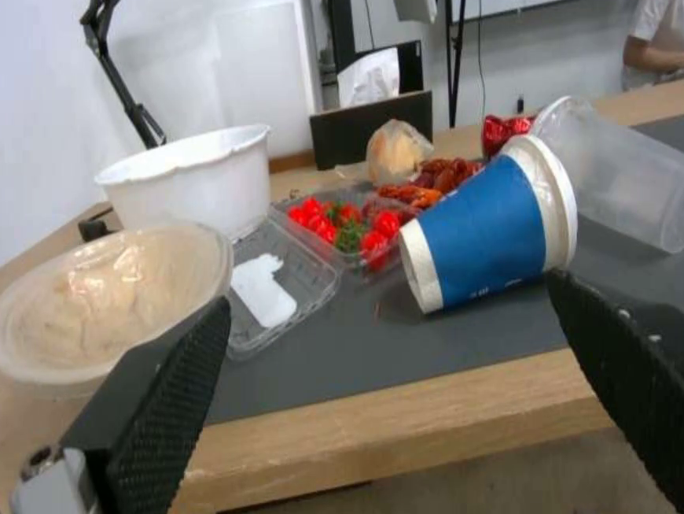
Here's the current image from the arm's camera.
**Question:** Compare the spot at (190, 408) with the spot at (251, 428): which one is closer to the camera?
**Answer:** The spot at (190, 408) is closest.

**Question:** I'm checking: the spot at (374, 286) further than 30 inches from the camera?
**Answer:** No.

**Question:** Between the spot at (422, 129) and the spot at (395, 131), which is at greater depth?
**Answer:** the spot at (422, 129)

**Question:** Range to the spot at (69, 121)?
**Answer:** The camera is 30.4 inches from the spot at (69, 121).

